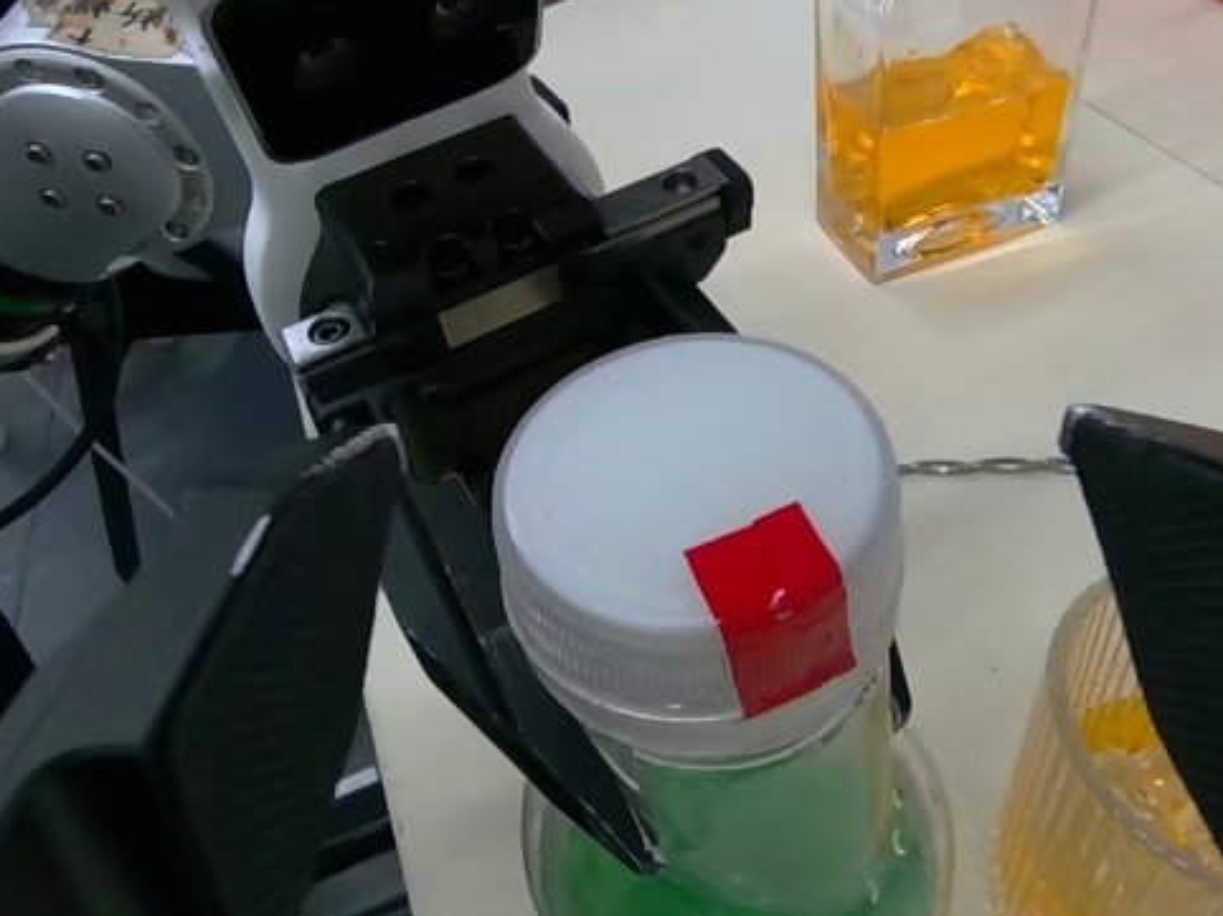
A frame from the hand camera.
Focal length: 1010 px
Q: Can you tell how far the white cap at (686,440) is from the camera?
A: 9 centimetres
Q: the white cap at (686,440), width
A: 3 centimetres
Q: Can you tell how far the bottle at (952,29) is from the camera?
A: 35 centimetres
